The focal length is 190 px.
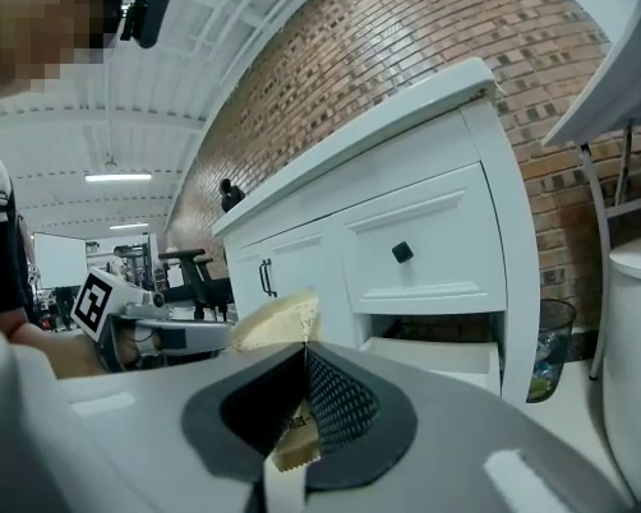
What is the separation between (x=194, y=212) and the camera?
2673mm

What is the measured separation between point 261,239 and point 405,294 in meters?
0.467

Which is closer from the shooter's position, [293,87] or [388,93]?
[388,93]

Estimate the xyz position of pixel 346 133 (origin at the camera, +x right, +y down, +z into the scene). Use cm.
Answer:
(5.1, -22.5, 31.6)

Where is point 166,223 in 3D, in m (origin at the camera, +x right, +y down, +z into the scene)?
(-3.667, -0.760, 3.763)

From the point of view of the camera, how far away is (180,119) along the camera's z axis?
1921 millimetres

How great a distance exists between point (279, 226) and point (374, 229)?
0.295 metres

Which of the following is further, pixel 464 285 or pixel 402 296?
pixel 402 296

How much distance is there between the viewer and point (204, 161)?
2.141 metres

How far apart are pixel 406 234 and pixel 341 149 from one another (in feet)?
0.632

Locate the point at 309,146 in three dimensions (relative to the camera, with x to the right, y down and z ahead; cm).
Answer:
(-5.5, -62.8, 100.0)

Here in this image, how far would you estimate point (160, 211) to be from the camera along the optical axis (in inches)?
142.10

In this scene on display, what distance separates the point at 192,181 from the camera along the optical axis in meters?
2.651

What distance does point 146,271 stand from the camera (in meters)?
3.239

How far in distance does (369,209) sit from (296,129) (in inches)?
39.26

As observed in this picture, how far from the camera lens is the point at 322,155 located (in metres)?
0.359

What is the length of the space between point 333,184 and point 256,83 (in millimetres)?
1627

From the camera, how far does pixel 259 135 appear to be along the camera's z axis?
128.0 cm

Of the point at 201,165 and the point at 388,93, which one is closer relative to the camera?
the point at 388,93

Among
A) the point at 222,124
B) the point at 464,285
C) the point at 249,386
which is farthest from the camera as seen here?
the point at 222,124

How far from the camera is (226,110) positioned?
62.73 inches

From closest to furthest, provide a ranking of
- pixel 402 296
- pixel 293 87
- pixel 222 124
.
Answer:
1. pixel 402 296
2. pixel 293 87
3. pixel 222 124

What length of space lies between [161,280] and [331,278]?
4.632m
